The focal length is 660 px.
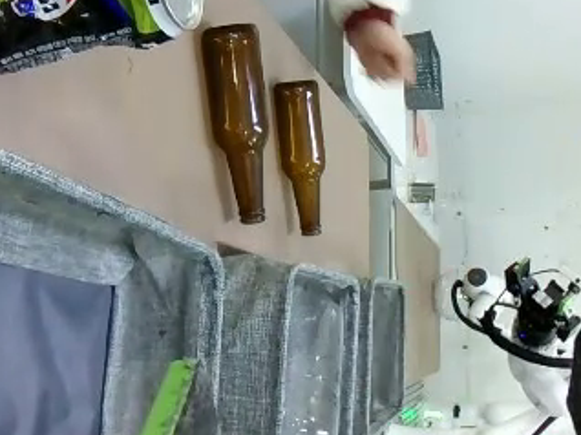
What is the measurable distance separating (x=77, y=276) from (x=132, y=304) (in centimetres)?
6.2

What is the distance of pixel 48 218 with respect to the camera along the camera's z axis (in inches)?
14.81

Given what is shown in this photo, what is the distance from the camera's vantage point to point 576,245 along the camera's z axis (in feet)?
10.662

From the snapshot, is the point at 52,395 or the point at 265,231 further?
the point at 265,231

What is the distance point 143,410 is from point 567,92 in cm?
344.0

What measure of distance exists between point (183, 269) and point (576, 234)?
3.207 metres

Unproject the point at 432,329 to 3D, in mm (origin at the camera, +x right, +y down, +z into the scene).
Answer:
(587, 468, 2685)

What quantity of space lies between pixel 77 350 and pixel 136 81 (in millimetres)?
213

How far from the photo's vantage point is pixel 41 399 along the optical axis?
1.237 feet

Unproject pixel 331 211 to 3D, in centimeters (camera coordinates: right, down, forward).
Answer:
(6.3, -0.9, 101.0)

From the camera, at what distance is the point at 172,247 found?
43.9 centimetres

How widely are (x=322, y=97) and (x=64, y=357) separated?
2.197 ft

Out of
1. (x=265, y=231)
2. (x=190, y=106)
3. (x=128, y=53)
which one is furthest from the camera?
(x=265, y=231)

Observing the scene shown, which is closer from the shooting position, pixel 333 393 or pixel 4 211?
pixel 4 211

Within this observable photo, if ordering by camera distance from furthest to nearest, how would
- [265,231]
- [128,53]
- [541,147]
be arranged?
1. [541,147]
2. [265,231]
3. [128,53]

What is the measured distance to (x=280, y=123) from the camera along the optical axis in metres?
0.784

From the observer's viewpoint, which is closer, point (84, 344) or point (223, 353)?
point (84, 344)

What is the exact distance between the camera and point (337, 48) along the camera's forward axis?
123.8cm

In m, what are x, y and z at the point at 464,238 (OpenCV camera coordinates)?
(0.939, 0.117, 3.489)

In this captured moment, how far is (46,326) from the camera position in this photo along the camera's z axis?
38.6cm

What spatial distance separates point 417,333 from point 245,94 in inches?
75.71

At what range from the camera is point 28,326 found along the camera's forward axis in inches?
14.62

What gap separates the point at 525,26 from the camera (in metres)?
2.840
